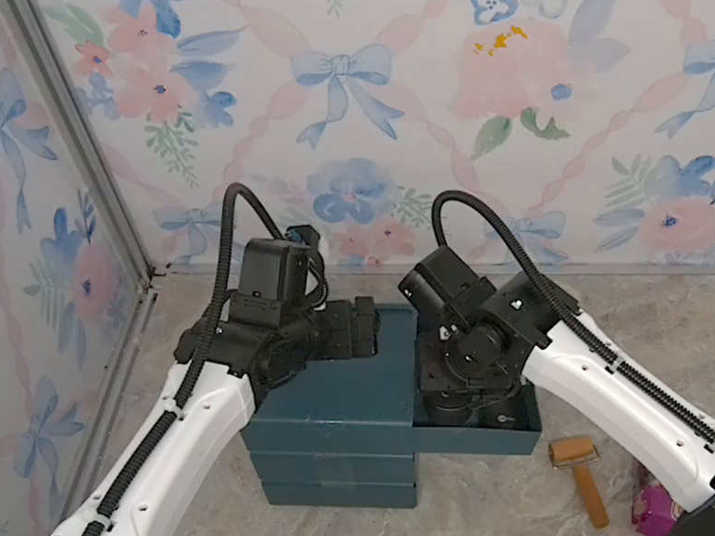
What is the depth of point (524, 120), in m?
1.056
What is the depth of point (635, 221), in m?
1.198
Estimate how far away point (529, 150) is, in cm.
109.3
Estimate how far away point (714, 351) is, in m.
1.130
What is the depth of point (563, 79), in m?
0.993
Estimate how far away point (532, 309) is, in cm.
58.2
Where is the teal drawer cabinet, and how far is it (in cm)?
(339, 431), 77.4 cm
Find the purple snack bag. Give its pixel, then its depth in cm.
(655, 513), 88.2 cm
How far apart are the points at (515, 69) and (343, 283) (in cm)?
46.4
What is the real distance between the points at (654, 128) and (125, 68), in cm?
79.1
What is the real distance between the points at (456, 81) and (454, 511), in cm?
61.8
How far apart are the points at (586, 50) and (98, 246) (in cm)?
82.9
